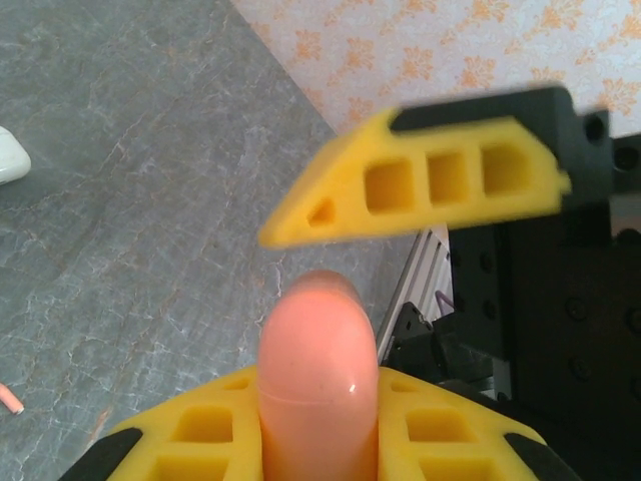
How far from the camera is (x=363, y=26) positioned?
24.44 inches

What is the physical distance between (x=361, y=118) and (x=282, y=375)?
689 mm

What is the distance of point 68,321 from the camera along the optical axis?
0.945ft

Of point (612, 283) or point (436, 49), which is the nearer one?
point (612, 283)

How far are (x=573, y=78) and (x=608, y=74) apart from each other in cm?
4.0

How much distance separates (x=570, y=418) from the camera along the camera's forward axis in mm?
108

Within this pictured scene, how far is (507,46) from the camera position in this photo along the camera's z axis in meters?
0.56

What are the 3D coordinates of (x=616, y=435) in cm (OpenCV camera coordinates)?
(7.4, 4.7, 9.6)

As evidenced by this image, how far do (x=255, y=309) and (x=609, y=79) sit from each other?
563mm

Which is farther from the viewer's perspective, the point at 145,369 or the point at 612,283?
the point at 145,369

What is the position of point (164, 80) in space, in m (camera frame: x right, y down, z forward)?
(-0.176, -0.187, 0.456)

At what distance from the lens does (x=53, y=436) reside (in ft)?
0.84

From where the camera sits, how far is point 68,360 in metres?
0.28

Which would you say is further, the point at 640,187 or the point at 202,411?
the point at 640,187

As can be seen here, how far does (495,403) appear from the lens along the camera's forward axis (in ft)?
0.41

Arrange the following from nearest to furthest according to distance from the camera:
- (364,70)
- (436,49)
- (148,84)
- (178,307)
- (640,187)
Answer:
(640,187) < (178,307) < (148,84) < (436,49) < (364,70)

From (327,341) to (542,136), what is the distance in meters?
0.06

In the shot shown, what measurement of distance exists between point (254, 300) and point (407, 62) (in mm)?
456

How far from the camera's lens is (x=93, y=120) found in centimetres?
37.1

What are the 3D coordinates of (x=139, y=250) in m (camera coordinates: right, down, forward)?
(-0.156, 0.008, 0.349)

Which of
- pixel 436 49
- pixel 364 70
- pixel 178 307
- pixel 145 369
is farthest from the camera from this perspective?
pixel 364 70

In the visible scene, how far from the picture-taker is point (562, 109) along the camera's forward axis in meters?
0.08

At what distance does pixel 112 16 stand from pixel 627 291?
0.54 meters
